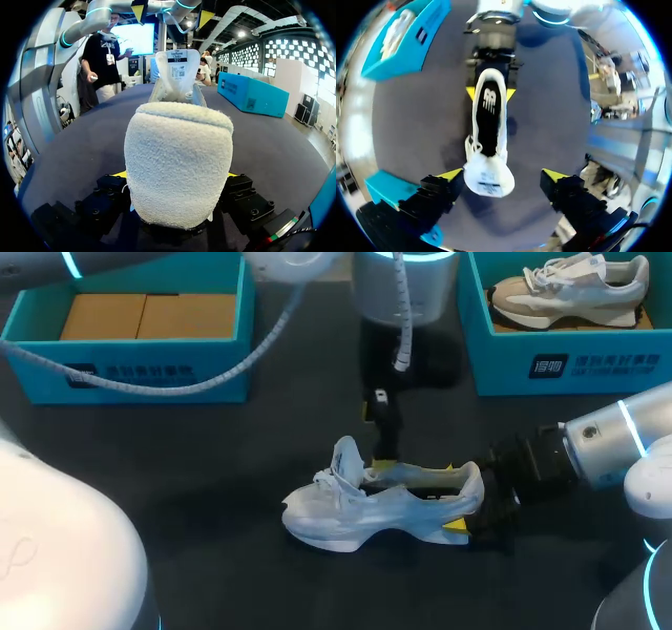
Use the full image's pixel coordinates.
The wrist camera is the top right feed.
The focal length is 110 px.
Can you tell how far the dark insole near [489, 112] is from the camera (centimeters)?
Answer: approx. 25.9 centimetres
Given pixel [592, 104] and pixel [531, 193], return the one farther from the camera.
Answer: pixel [592, 104]
Tell me the distance between the camera and pixel [458, 108]. Give it in centimeters.
Answer: approx. 28.9 centimetres
What's the camera depth reading for pixel [491, 83] (centimeters)?
Answer: approx. 24.2 centimetres
How long would a straight line from pixel [474, 85] to the dark insole near [489, 112] be (centimeters)?
Answer: approx. 7.5 centimetres
what depth is pixel [554, 84] at
Give it in centimeters.
Answer: approx. 31.9 centimetres
